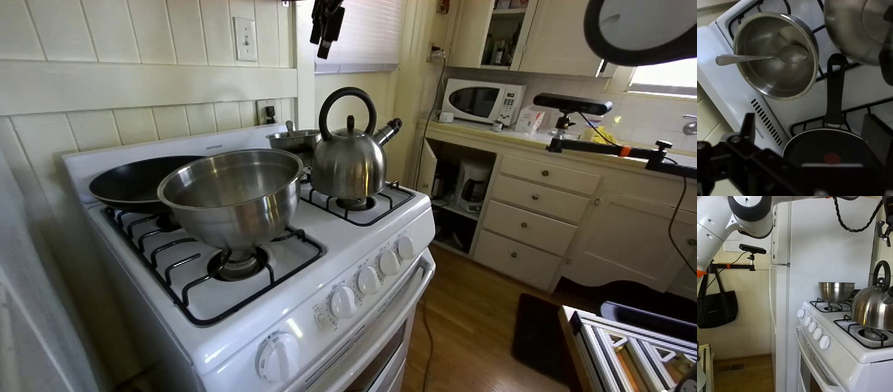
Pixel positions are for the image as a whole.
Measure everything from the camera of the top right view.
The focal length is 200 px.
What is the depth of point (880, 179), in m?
0.08
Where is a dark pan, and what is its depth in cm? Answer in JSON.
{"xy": [812, 144], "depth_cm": 52.0}
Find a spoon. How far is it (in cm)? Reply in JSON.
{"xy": [794, 54], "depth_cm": 43.0}
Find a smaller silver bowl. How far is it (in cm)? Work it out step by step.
Pixel: (782, 89)
Edge pixels: (772, 98), (778, 13)
Span in pixels = √((778 − 772)² + (98 − 13)²) = 85 px
Actual span ≈ 16.2 cm
Depth = focal length × actual span ÷ span in pixels = 200 × 16.2 ÷ 85 = 38.1 cm
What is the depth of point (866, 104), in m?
0.47
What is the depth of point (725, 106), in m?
0.47
